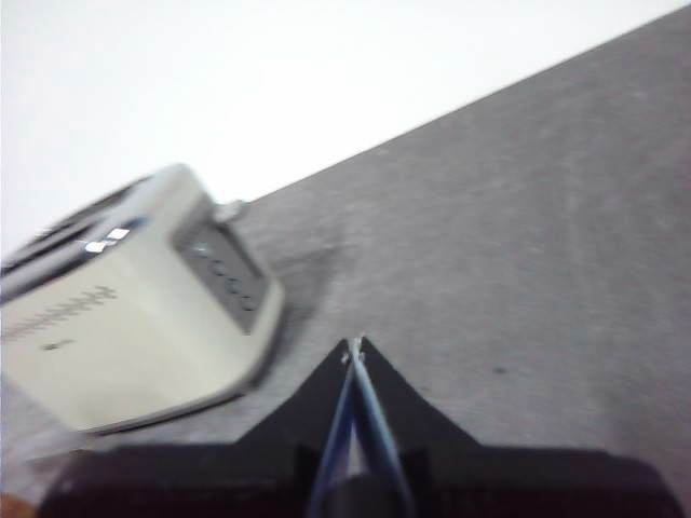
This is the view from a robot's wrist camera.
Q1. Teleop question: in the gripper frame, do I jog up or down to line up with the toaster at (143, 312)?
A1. down

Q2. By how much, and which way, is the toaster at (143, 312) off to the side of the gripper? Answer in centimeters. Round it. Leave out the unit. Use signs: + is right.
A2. -16

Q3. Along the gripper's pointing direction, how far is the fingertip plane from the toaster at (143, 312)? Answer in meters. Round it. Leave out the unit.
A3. 0.23

